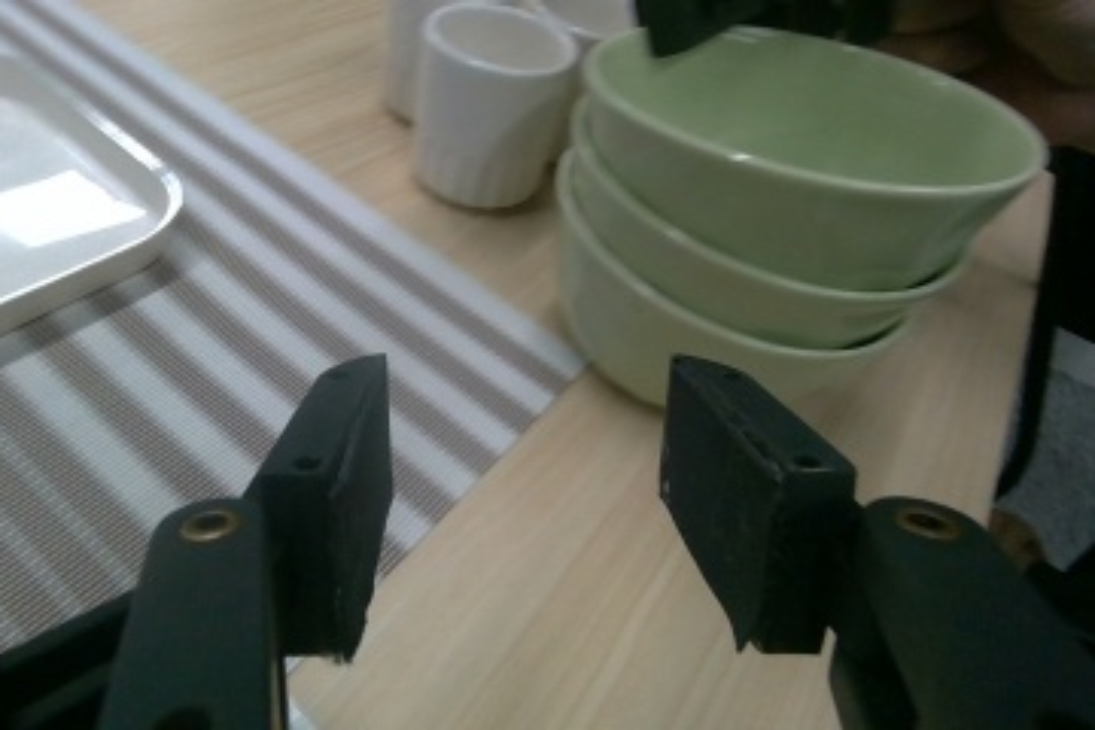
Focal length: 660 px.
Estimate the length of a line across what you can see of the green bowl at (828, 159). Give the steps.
Real size ≈ 10.7 cm
Opposite edges: (587, 103), (1000, 206)
Size in pixels = √((1000 − 587)² + (206 − 103)²) = 426 px
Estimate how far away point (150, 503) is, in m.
0.19
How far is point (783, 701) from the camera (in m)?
0.18
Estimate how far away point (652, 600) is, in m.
0.20
